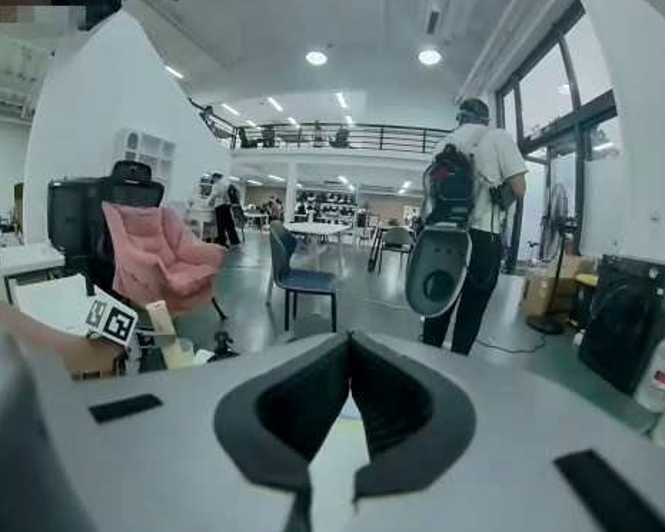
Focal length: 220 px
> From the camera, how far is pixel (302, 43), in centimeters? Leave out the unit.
392.6
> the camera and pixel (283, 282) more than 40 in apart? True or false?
True
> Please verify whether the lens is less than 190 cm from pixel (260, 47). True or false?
False
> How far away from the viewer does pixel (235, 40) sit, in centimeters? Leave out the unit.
379.2
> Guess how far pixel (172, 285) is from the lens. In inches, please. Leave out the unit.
43.1
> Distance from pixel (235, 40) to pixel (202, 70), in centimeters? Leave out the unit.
216.4
